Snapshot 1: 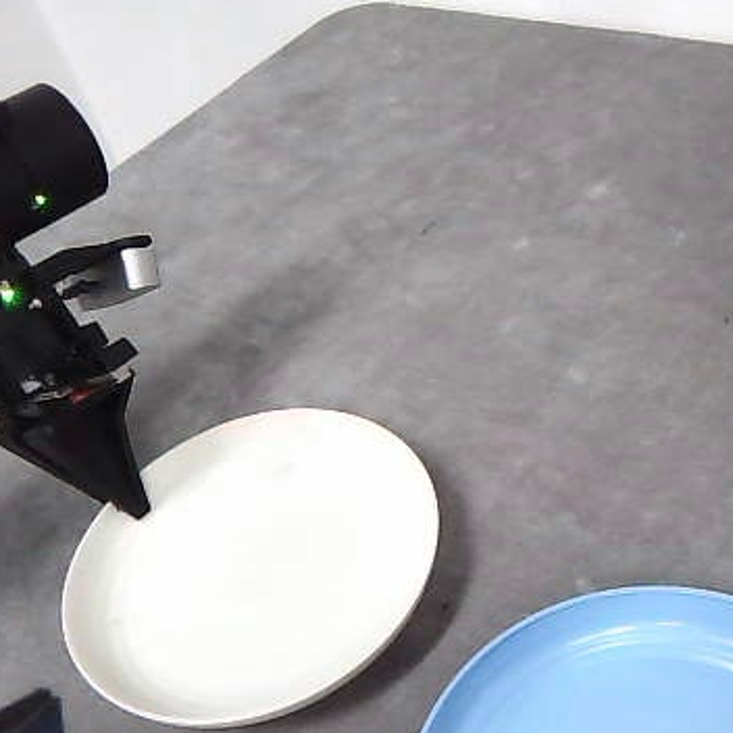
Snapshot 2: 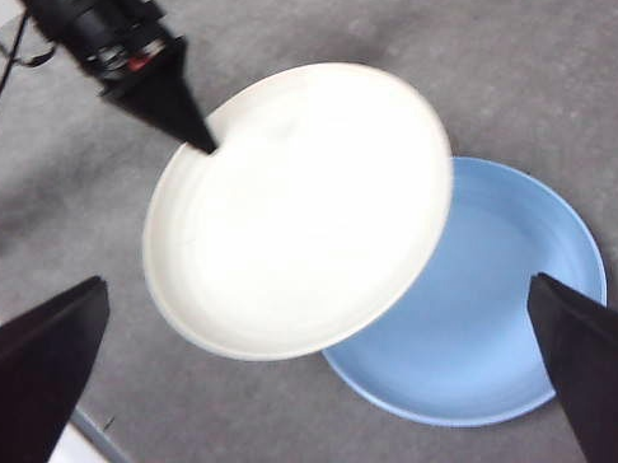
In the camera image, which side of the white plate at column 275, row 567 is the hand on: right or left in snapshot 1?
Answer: right
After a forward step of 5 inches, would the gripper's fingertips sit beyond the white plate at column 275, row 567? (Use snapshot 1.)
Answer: nope
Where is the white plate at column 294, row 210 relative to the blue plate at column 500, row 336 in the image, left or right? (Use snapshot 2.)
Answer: left
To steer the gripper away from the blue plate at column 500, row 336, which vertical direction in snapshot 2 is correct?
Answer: up
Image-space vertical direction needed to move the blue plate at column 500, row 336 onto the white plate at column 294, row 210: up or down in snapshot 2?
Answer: up
